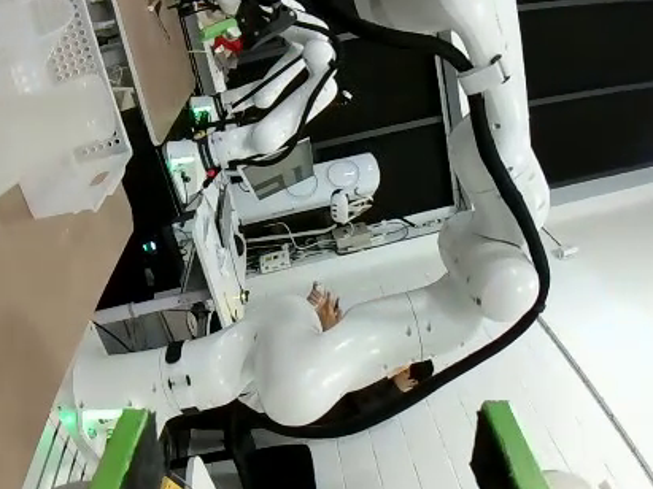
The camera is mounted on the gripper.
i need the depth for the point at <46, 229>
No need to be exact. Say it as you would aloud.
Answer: Two feet.
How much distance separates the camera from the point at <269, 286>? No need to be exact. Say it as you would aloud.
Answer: Sixteen feet.
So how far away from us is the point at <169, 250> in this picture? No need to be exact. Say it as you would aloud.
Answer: Nine feet.
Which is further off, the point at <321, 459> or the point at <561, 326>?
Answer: The point at <561, 326>.
